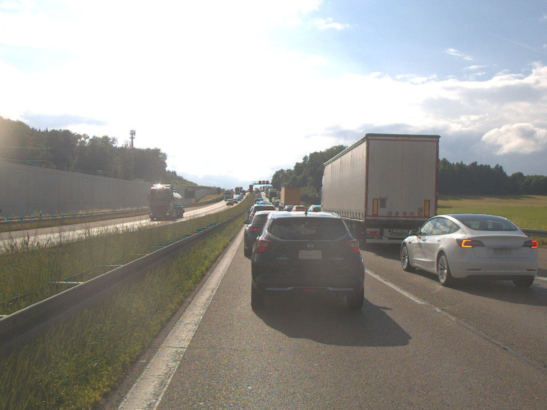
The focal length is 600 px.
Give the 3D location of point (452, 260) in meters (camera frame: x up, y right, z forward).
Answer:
(-1.06, 3.57, 11.89)

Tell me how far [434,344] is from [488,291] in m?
5.25

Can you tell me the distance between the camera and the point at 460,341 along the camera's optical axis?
6.98 m

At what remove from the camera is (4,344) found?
427cm

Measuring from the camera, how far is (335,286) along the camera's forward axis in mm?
8599

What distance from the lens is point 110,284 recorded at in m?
7.46

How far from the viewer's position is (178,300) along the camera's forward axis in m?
9.57

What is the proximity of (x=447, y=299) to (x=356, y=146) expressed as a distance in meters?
13.7

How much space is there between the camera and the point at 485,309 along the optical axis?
932cm

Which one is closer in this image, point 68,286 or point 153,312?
point 68,286

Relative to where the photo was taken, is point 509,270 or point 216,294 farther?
point 509,270

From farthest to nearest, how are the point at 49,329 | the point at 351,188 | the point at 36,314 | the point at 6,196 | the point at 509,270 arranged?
the point at 6,196, the point at 351,188, the point at 509,270, the point at 49,329, the point at 36,314

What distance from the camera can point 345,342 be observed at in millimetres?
6888

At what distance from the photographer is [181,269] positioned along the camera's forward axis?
11272 millimetres

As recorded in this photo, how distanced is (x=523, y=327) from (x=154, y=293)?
5.05m

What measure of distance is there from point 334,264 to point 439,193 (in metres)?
13.4

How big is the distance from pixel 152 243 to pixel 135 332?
13.8 ft

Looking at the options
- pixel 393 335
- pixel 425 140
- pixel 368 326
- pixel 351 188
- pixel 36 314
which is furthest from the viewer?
pixel 351 188

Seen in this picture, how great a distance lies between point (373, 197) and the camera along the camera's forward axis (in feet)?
68.8

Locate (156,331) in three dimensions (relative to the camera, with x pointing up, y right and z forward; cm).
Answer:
(-150, -145, 736)

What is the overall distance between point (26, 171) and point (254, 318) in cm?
6096

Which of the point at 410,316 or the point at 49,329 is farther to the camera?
the point at 410,316

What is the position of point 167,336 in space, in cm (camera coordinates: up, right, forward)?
(-151, -128, 719)
